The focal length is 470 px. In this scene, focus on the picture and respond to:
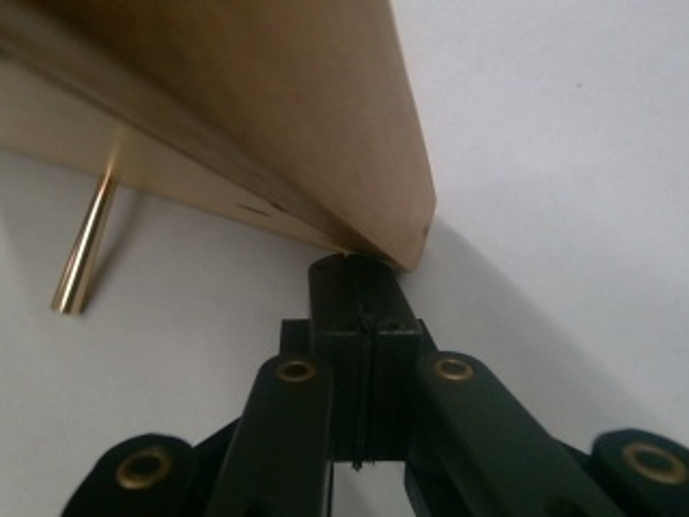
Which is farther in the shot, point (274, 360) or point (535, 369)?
point (535, 369)

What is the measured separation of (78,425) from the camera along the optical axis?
0.374ft

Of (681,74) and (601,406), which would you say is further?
(681,74)

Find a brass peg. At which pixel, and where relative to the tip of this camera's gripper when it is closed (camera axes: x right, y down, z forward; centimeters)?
(87, 248), offset (-7.9, -0.9, 2.4)

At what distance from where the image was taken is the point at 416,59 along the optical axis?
16.5 cm

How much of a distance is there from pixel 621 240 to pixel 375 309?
0.08 meters

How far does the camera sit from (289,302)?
4.96 inches

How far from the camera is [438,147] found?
146 mm

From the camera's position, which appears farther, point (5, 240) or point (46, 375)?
point (5, 240)

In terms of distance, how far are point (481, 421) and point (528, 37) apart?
0.493 ft

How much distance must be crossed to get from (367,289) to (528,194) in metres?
0.07

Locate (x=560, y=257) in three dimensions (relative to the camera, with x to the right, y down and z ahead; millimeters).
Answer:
(56, 0, 126)

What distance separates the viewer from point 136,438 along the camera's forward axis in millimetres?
58

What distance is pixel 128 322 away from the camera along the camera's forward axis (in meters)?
0.13

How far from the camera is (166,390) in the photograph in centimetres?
11.7

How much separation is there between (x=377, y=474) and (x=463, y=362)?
0.126ft

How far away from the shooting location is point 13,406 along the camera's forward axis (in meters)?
0.12

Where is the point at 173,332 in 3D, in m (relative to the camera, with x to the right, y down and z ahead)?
(-0.047, 0.020, 0.124)
